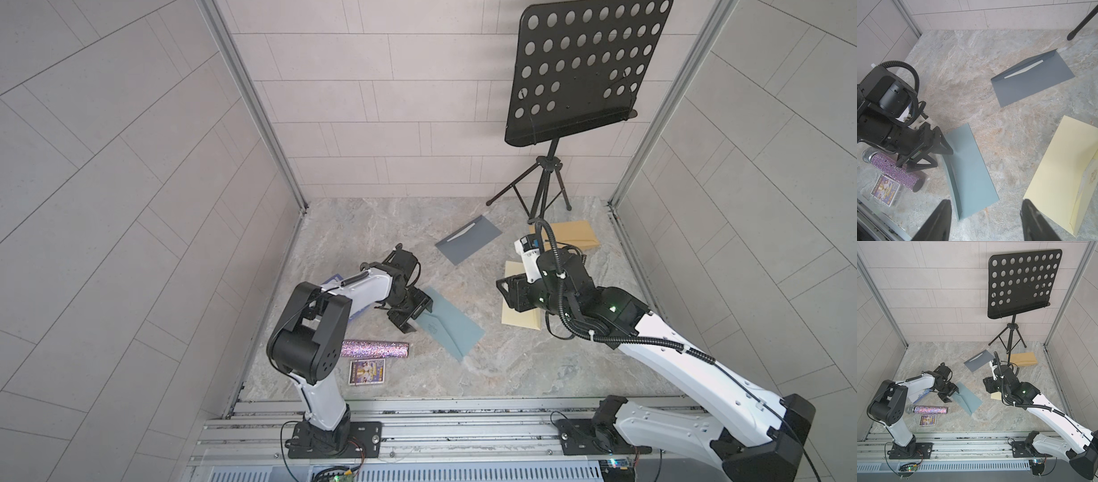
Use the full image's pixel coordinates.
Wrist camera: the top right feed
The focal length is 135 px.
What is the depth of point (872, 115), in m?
0.231
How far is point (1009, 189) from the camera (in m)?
0.321
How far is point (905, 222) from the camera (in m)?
0.360
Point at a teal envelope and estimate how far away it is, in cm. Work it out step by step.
Location: (969, 166)
Opposite edges: (947, 133), (978, 210)
Size in the image = √((978 − 947)² + (210 − 133)²) = 83 px
Physical size ≈ 22.3 cm
Distance = focal length × physical size ÷ size in the image = 135 × 22.3 ÷ 83 = 36.3 cm
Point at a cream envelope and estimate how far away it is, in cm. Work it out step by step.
Location: (1067, 166)
Opposite edges: (1049, 218), (1086, 123)
Size in the image = √((1086 − 1049)² + (218 − 123)²) = 102 px
Physical size ≈ 22.1 cm
Distance = focal length × physical size ÷ size in the image = 135 × 22.1 ÷ 102 = 29.2 cm
